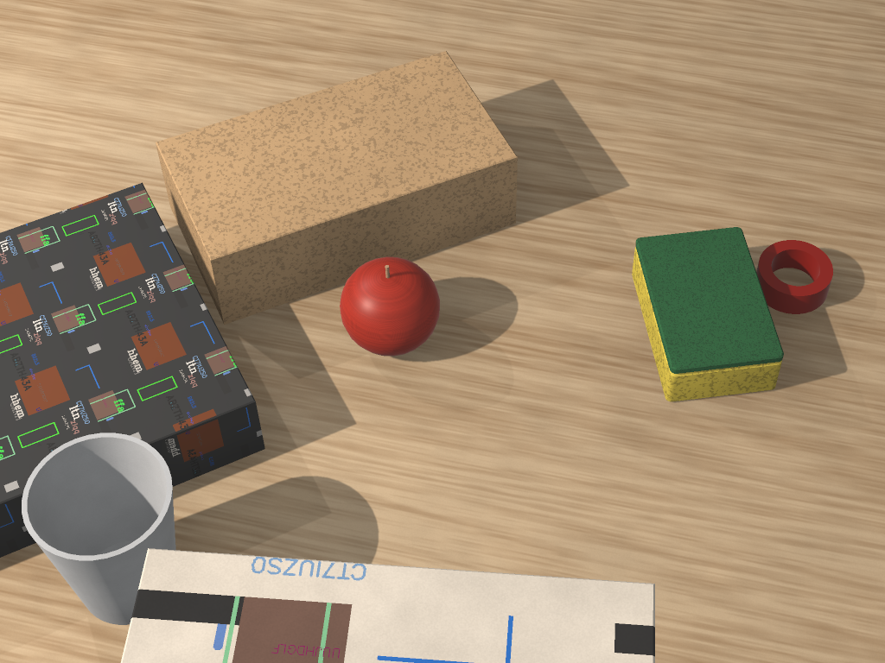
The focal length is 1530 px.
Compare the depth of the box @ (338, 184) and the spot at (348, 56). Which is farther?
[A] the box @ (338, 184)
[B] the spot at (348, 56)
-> B
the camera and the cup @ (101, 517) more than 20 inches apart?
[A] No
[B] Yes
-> B
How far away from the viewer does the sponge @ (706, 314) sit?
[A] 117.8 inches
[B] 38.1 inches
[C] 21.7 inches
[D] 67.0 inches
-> B
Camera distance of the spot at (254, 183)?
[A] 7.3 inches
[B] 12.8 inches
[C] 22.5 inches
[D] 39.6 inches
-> D
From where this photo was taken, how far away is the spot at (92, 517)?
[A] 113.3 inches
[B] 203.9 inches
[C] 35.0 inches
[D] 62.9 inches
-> C
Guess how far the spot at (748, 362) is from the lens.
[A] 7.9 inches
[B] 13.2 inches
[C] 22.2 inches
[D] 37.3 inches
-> D
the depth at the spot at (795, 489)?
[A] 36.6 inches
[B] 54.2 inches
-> A
